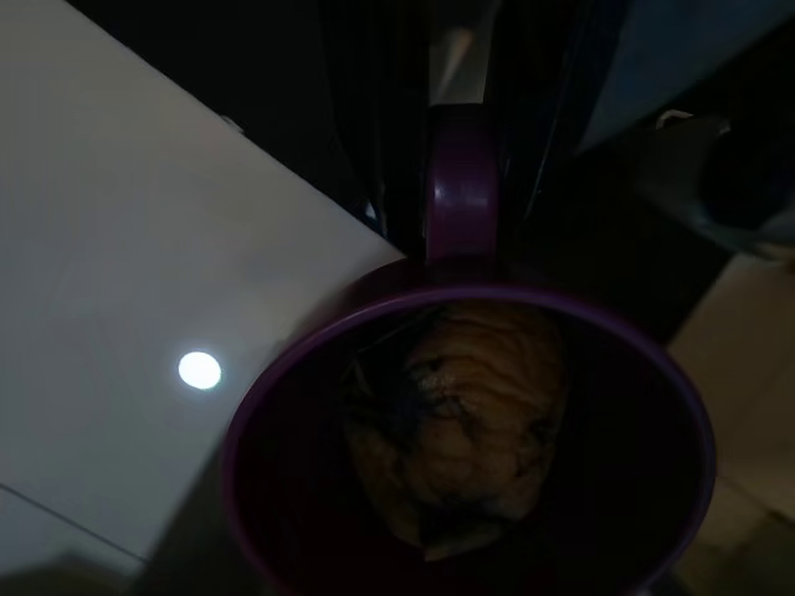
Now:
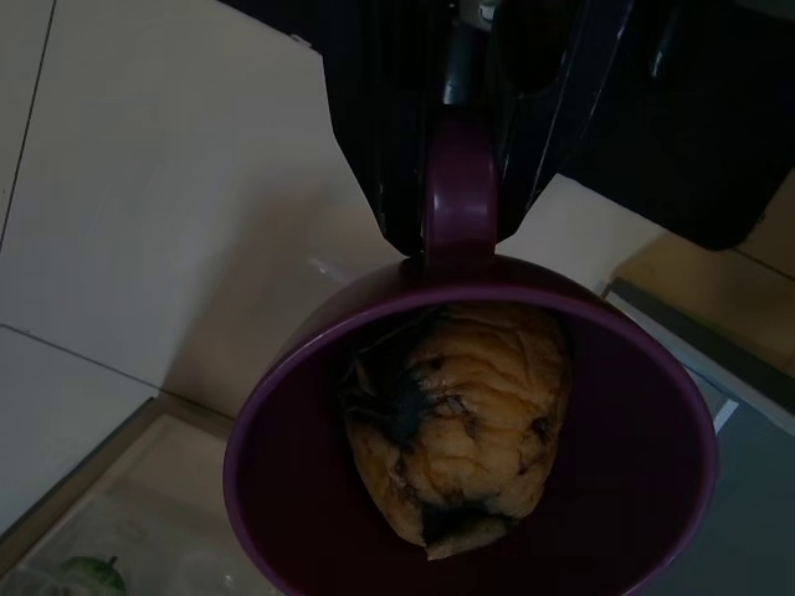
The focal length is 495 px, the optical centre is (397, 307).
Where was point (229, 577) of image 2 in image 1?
out of view
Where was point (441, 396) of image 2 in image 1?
moved
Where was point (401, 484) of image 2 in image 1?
moved
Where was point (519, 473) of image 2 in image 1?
moved
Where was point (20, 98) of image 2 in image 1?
out of view
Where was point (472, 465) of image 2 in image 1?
moved
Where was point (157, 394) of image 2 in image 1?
out of view
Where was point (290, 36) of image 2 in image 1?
[221, 117]
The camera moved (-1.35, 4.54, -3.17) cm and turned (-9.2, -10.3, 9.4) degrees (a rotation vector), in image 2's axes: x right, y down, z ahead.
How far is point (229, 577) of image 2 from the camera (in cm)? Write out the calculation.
Match in image 1: out of view, so can't triangulate
Estimated depth ≈ 44.2 cm
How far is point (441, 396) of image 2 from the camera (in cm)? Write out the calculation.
Match in image 1: it moved, so can't triangulate
Estimated depth ≈ 11.1 cm
